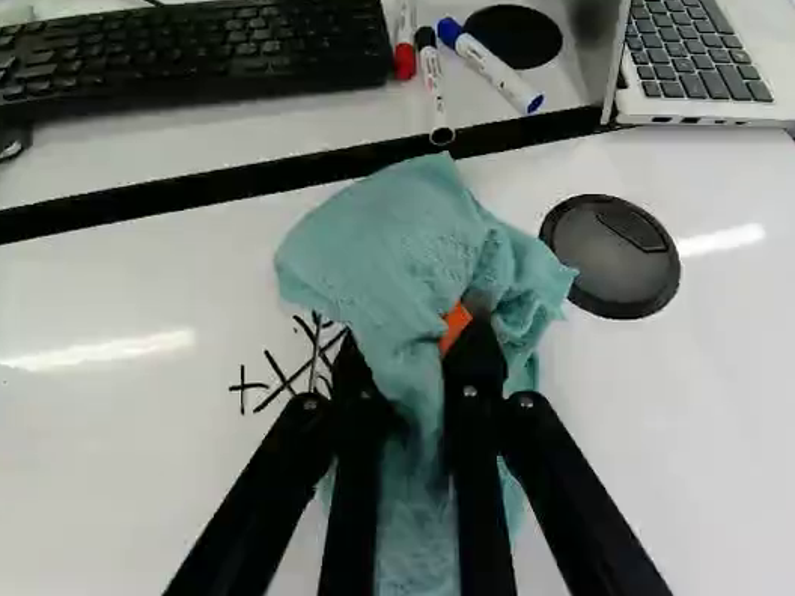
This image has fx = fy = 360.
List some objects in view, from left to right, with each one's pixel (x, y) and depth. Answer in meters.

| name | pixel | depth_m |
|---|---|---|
| whiteboard marker | [425, 39] | 0.300 |
| whiteboard marker | [503, 77] | 0.281 |

